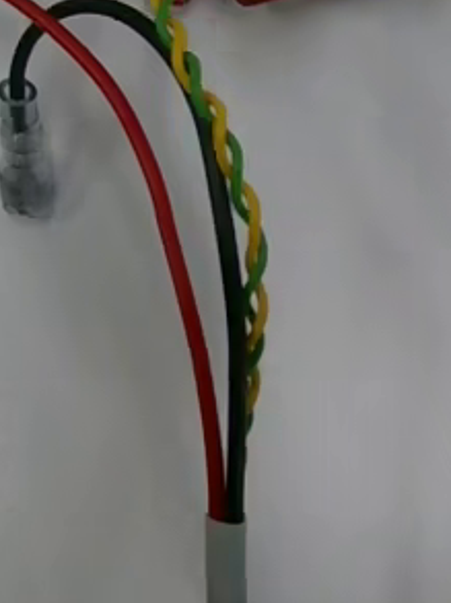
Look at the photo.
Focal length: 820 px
Comparing the point at 155,136 with the point at 344,550, the object at greater depth is the point at 344,550.
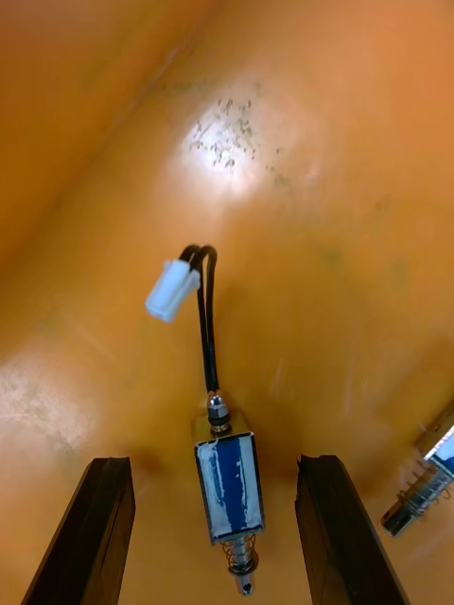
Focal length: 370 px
Comparing the white plug seen at 172,290 with the point at 76,375, the object at greater depth is the point at 76,375.
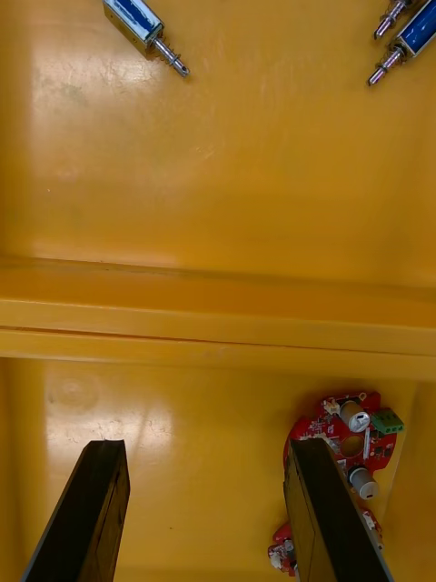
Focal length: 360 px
Comparing the circuit board seen at 350,442 with the point at 284,176, the object at greater depth is the circuit board seen at 350,442.
